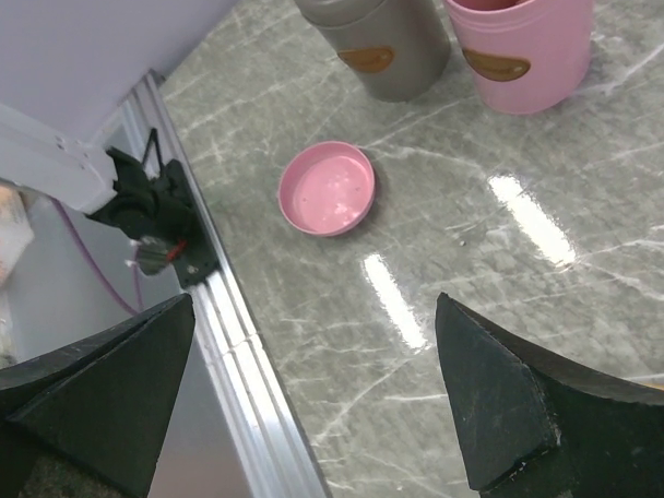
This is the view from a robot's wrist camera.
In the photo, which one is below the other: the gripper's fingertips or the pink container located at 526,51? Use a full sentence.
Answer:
The gripper's fingertips appear below the pink container located at 526,51 in the photo.
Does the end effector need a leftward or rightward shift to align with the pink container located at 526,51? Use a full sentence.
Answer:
For alignment with the pink container located at 526,51, the direction of travel is right.
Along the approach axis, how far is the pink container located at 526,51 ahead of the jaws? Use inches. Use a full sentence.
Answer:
The approach depth from the fingertips to the pink container located at 526,51 is about 9.6 inches.
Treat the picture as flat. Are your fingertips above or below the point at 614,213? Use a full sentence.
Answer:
In the picture, the fingertips are below the point at 614,213.
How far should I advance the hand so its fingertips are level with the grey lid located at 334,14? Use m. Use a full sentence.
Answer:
The remaining forward travel before the fingers are even with the grey lid located at 334,14 is 0.301 meters.
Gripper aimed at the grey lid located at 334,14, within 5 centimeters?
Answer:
yes
